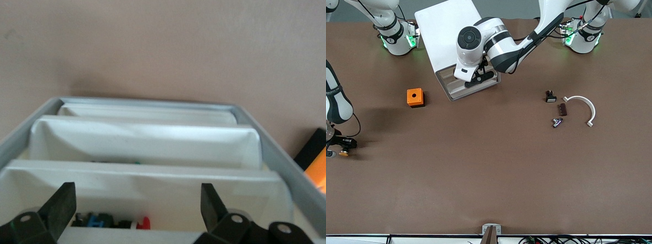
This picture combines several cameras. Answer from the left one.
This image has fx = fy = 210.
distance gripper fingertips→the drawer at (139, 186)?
From the fingertips, the distance to the drawer at (139, 186) comes to 1.2 in.
